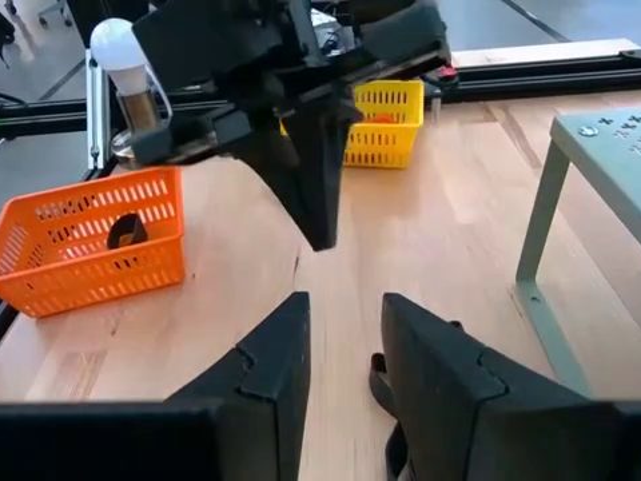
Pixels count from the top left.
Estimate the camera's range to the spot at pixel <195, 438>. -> Its depth is about 3.3 centimetres.
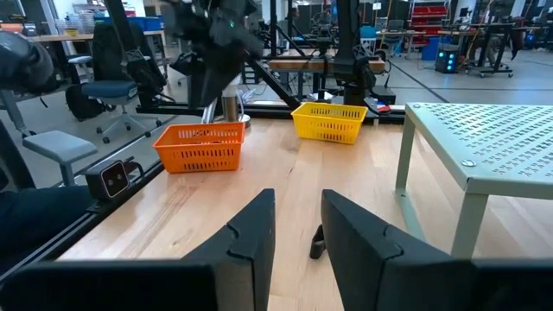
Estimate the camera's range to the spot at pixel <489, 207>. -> Its depth is about 38.4 centimetres.
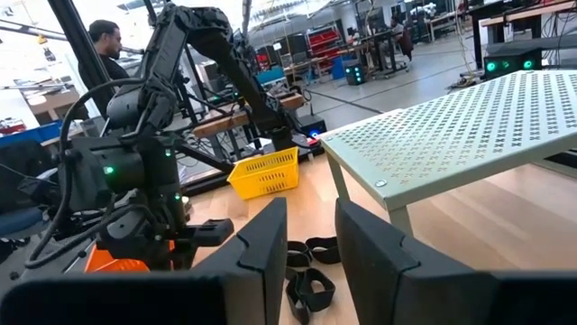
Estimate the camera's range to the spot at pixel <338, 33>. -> Its depth is about 480.4 centimetres.
